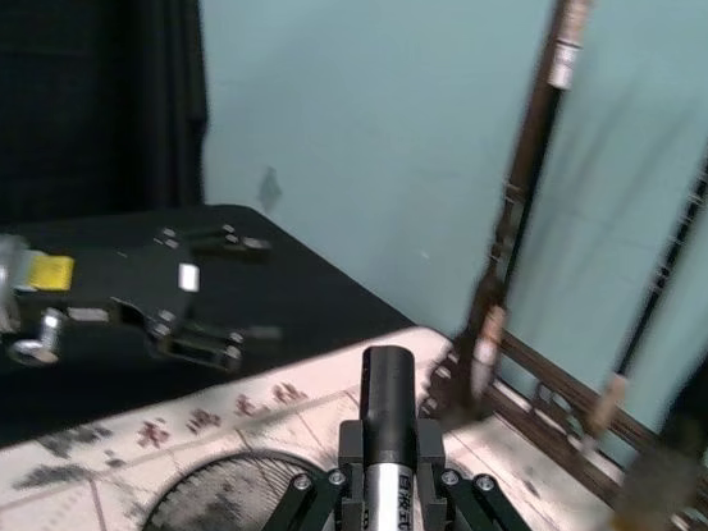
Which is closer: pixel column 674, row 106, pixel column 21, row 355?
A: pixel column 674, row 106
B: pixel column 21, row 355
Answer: B
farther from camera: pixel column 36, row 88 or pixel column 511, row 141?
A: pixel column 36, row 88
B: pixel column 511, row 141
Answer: A
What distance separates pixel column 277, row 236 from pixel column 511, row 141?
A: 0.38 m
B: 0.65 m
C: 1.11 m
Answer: A
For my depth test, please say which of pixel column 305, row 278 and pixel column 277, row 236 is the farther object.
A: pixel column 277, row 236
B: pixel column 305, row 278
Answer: A
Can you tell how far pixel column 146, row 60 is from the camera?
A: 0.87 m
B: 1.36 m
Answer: A
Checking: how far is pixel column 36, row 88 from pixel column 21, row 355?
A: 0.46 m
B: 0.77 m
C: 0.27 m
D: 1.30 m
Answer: B
